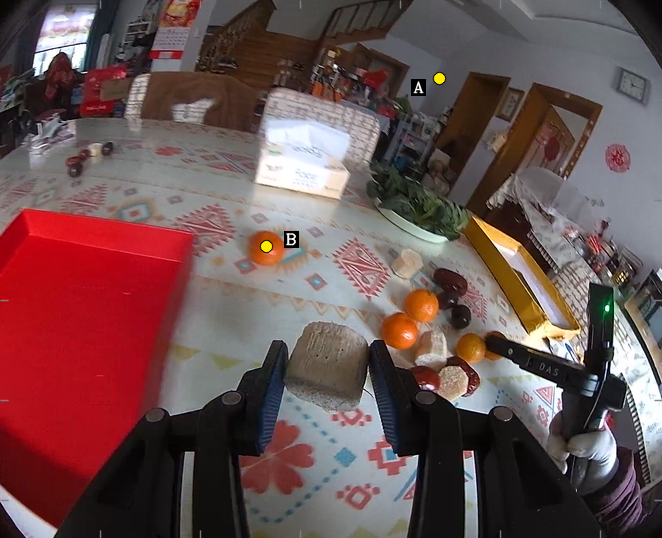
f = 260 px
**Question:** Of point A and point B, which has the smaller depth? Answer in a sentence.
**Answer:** Point B is closer.

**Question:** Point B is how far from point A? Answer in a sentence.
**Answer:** It's about 5134 millimetres.

